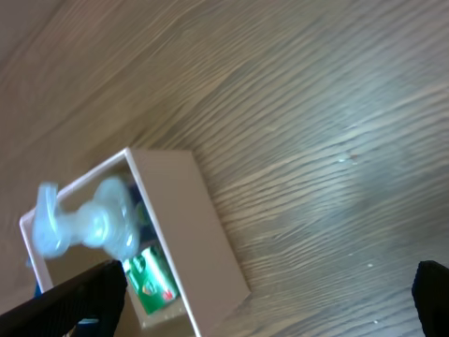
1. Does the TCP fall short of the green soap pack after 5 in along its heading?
yes
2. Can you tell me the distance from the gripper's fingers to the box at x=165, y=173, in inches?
around 9.7 in
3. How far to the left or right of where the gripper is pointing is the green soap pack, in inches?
left by 5.8 in
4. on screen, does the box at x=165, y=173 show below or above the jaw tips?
above
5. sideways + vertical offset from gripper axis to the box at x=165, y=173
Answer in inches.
left by 4.1 in, down by 2.6 in
